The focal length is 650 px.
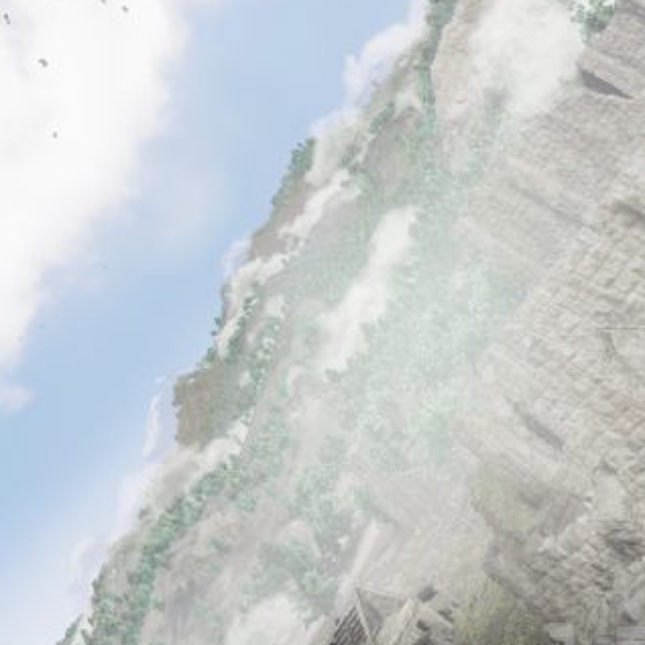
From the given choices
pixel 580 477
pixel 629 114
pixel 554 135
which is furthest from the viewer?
pixel 554 135

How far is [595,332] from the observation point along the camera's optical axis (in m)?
19.6

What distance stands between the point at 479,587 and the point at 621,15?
114ft

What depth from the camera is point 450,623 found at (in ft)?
162

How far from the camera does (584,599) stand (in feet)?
79.6

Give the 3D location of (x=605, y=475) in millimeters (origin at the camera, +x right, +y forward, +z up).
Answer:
(8792, 22957, -4551)

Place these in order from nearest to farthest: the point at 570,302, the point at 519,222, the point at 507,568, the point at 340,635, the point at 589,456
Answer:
1. the point at 570,302
2. the point at 507,568
3. the point at 589,456
4. the point at 519,222
5. the point at 340,635

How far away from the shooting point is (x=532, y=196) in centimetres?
3909

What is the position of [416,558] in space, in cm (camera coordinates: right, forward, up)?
(1026, 8313, -2670)

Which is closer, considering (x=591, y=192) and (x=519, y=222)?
(x=591, y=192)

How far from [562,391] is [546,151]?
20.9 metres

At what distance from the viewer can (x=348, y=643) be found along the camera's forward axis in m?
54.0

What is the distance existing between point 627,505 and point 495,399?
34.1 ft

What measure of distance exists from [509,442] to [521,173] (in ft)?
55.5

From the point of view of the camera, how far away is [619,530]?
21650 mm

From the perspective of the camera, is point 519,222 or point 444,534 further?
point 444,534

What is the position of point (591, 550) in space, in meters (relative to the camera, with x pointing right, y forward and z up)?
(8.33, 23.27, -6.94)

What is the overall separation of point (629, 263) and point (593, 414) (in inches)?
195

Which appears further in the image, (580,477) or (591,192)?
(591,192)

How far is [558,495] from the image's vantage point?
28426 millimetres

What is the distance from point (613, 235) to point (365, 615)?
4057 centimetres

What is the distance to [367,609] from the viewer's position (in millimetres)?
54278

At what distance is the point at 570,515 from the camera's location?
2793cm
